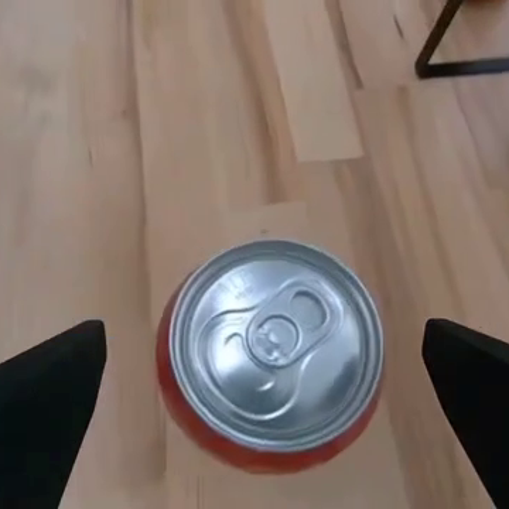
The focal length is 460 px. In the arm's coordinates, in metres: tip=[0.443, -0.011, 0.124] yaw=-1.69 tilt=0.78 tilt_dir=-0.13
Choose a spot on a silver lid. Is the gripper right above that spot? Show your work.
Silver lid: at (276, 324)
Where the gripper would land: (269, 342)
Error right in the image ≈ 0.001 m
Error up in the image ≈ 0.005 m
Image right, in the arm's axes = (cos(yaw), sin(yaw)) = (cos(-1.69), sin(-1.69)) = (-0.119, -0.993)
Image up, in the arm's axes = (-sin(yaw), cos(yaw)) = (0.993, -0.119)
Move = error right * image right + error up * image up = 0.001 * (-0.119, -0.993) + 0.005 * (0.993, -0.119) = (0.005, -0.002) m
New position = tip + move = (0.443, -0.011) + (0.005, -0.002) = (0.448, -0.013) m
Length of the move = sqrt(0.005^2 + (-0.002)^2) = 0.005 m
Lined up (within 0.02 m)? 0.005 < 0.02, so yes
